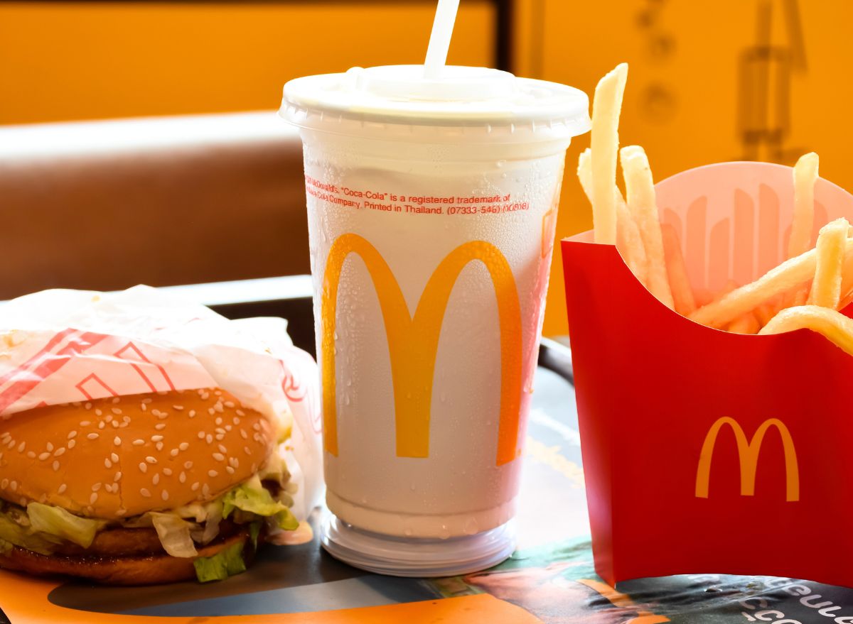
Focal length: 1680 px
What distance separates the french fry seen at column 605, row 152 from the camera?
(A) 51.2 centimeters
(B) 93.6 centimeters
A
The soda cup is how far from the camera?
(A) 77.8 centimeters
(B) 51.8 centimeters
B
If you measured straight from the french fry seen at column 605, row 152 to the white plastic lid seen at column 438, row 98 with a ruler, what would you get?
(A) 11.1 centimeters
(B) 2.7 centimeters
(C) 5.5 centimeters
C
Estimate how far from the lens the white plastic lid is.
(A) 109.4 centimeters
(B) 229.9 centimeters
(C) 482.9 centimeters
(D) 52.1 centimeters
D
